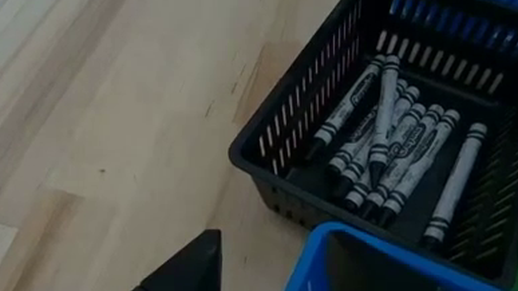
The along-axis distance from the fingertips to the black basket located at (271, 145) works out to 9.7 centimeters.
